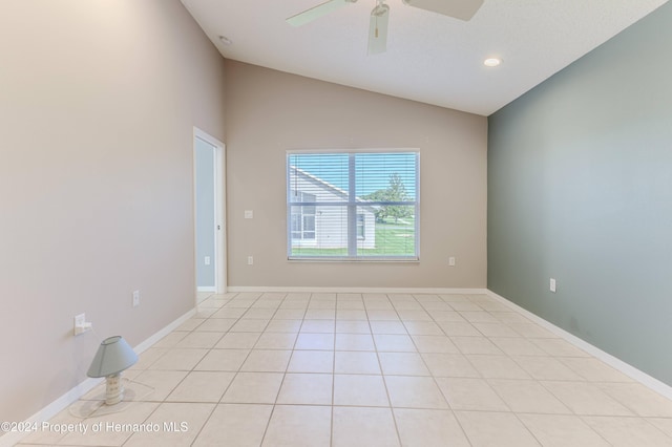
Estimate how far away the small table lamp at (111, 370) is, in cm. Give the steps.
Endpoints: (127, 342), (104, 402)
Real size ≈ 37.1 cm
Size in the image = √((127 − 104)² + (402 − 342)²) = 64 px
Focal length ≈ 290 px
Depth = focal length × real size ÷ size in the image = 290 × 37.1 ÷ 64 = 168.1 cm
